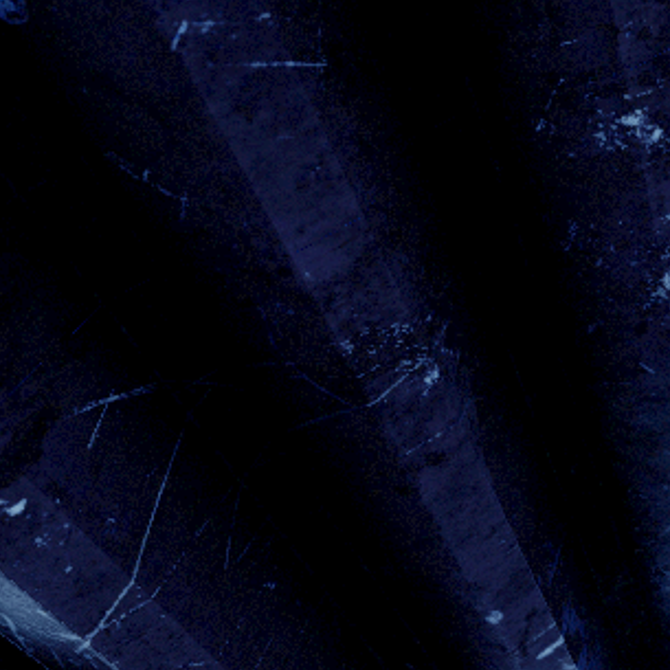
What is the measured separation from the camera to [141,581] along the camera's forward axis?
3.41ft

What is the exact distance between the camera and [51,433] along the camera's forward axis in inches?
36.6

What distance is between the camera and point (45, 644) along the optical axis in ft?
3.75

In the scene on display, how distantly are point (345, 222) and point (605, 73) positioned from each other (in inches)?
16.0

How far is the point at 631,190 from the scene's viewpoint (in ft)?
3.22

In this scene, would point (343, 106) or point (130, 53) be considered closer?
point (130, 53)

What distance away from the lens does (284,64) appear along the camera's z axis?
755 mm

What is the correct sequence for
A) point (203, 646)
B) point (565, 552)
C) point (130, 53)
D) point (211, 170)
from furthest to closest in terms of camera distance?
point (565, 552), point (203, 646), point (211, 170), point (130, 53)

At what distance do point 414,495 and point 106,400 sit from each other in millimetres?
482

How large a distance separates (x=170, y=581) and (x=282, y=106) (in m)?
0.70

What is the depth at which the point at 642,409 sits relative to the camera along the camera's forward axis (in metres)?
1.28

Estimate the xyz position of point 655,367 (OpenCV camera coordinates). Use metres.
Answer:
(0.58, 0.06, 1.20)

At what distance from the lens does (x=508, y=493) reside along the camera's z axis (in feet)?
4.01

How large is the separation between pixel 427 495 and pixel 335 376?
0.91 ft

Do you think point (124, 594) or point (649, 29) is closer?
point (649, 29)

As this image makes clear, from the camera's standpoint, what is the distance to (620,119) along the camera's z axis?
916 mm

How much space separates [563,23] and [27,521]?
3.02 ft

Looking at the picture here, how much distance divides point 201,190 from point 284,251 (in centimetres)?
12

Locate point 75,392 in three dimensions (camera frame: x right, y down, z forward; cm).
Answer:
(-32, 7, 95)

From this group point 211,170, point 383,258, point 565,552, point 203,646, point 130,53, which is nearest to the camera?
point 130,53

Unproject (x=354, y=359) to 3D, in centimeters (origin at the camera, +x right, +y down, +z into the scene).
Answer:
(3, 3, 96)

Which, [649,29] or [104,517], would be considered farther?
[104,517]

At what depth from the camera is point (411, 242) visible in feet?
3.14
